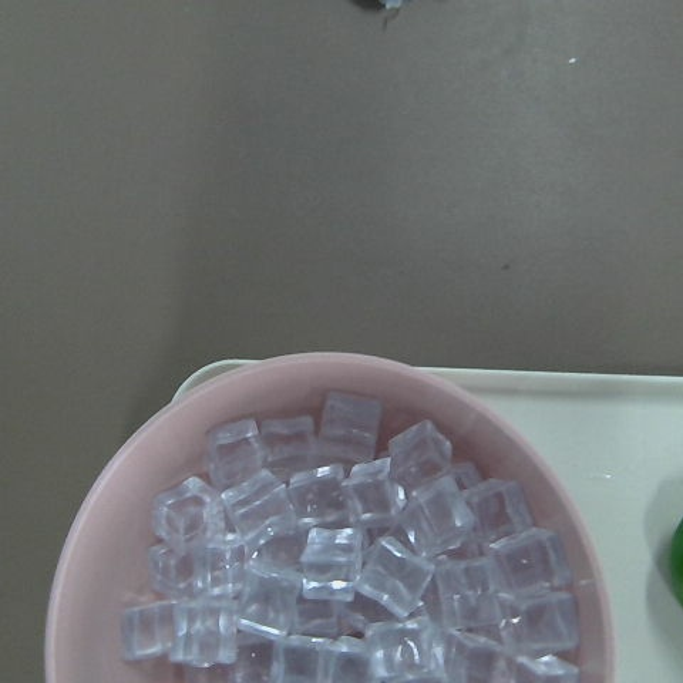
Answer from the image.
### How wide is the ice near (x=189, y=508) from the gripper's point of view? Reply in plain English.
31 millimeters, roughly.

### Could you estimate how far the ice near (x=189, y=508) is from the camera? Reply in plain English.
I'd say 284 millimeters.

